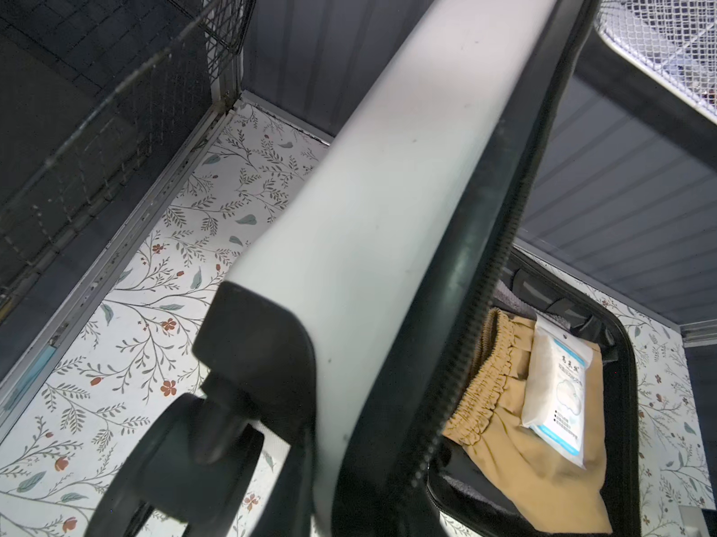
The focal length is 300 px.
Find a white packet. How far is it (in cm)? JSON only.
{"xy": [553, 407], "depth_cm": 39.8}
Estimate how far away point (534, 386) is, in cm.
41.4
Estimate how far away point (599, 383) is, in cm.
46.7
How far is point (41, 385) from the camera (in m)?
0.35
